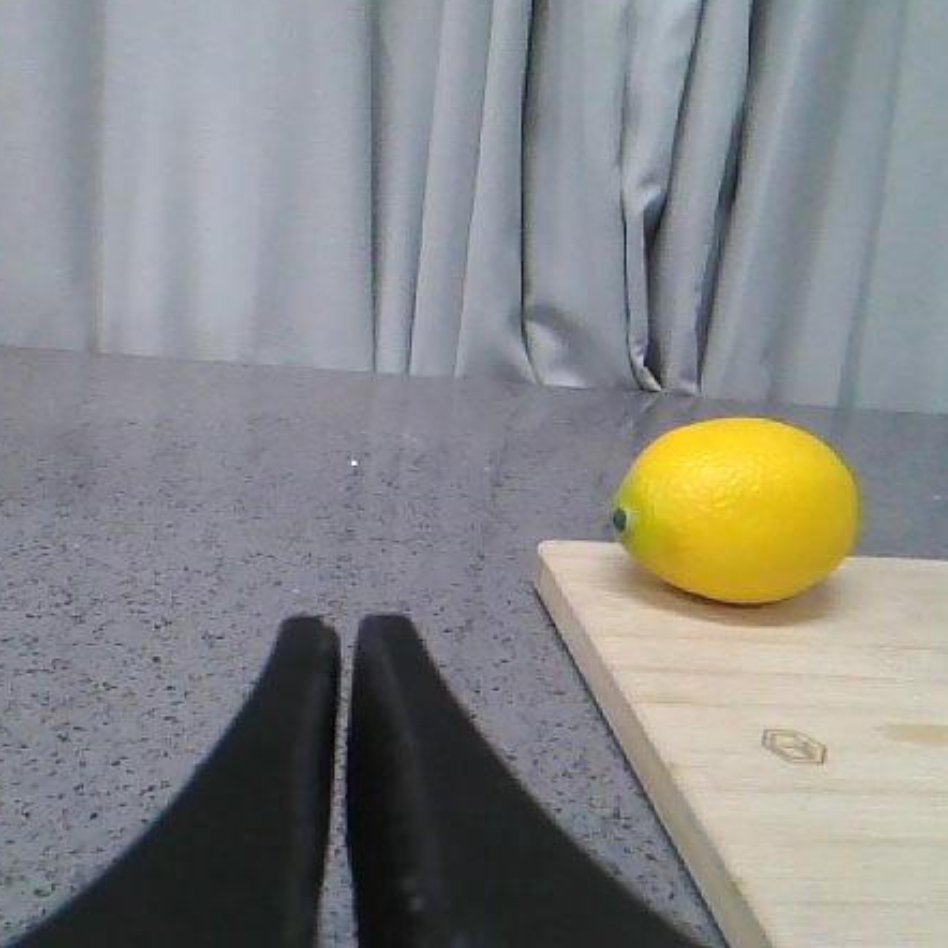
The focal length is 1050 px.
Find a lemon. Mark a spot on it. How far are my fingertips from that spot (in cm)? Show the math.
Where the fingertips would meet: at (345, 691), depth ≈ 11.6 cm
Lemon: at (736, 507), depth ≈ 35.6 cm
Ahead = object depth − fingertip depth = 35.6 − 11.6 = 24.0 cm
Right of the fingertips ≈ 13.0 cm
Down from the fingertips ≈ 0.6 cm
Straight-line distance = √(ahead² + right² + down²) = √(24.0² + 13.0² + 0.6²) = 27.3 cm
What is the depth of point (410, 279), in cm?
74.3
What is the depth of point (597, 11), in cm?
67.2
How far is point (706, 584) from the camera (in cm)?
36.8
